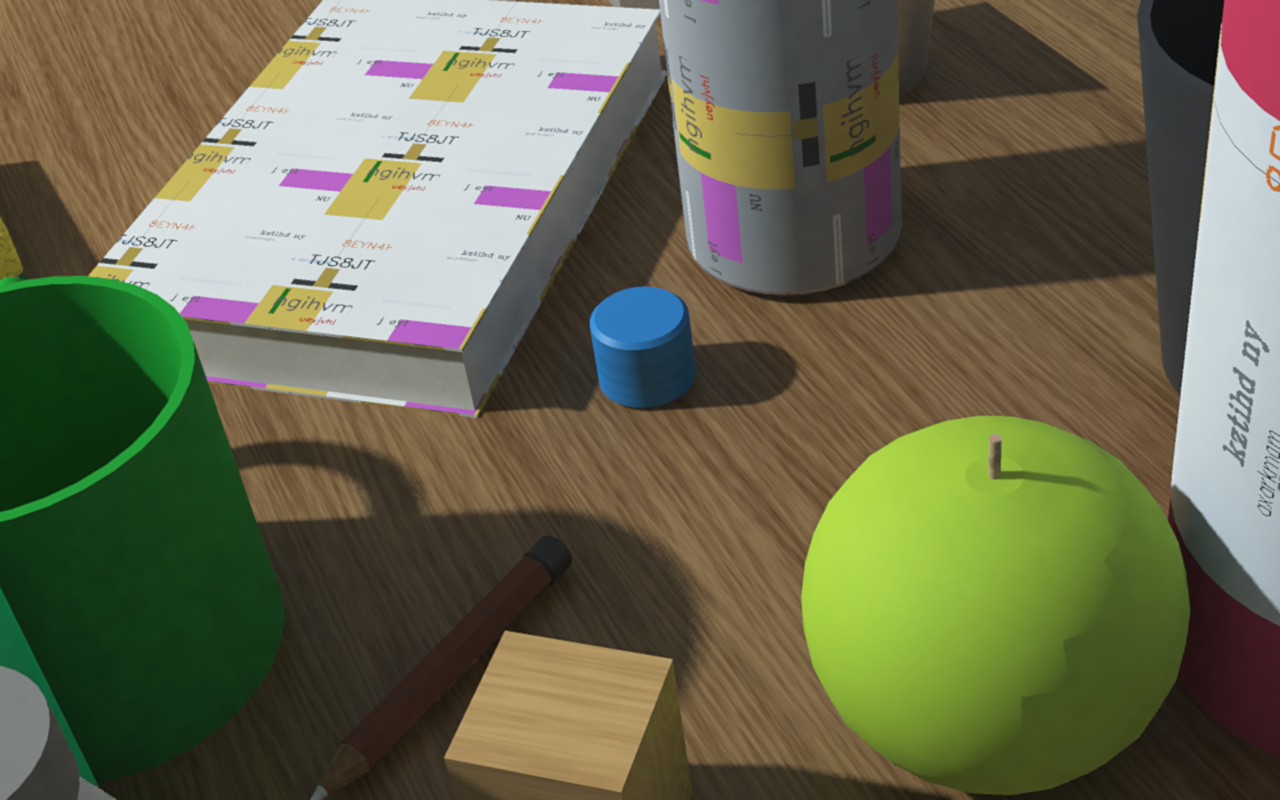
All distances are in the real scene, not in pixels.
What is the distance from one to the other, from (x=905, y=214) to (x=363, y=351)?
17.5 centimetres

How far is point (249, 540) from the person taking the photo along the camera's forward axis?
1.441ft

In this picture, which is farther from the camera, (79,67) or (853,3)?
(79,67)

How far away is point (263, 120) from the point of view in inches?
23.79

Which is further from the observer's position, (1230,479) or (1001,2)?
(1001,2)

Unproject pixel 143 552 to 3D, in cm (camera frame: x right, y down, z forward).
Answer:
(-10.9, 3.3, 39.9)

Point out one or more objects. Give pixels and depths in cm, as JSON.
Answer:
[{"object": "cylinder", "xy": [643, 347], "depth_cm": 49.6}, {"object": "block", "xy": [571, 726], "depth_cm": 37.0}]

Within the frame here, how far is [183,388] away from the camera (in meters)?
0.40

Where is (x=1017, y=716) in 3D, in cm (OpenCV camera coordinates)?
(7.4, 6.2, 35.7)

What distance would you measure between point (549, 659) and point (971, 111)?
29.9 cm

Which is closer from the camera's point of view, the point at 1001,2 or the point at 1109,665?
the point at 1109,665

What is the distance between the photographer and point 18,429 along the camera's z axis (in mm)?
463

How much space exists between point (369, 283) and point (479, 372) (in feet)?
0.14

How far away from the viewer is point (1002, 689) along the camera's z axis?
355 millimetres

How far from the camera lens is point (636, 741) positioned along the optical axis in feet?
1.20

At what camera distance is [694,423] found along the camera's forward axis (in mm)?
504

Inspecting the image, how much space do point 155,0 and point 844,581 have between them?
477 millimetres

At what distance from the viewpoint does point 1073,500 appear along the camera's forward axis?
0.36 m
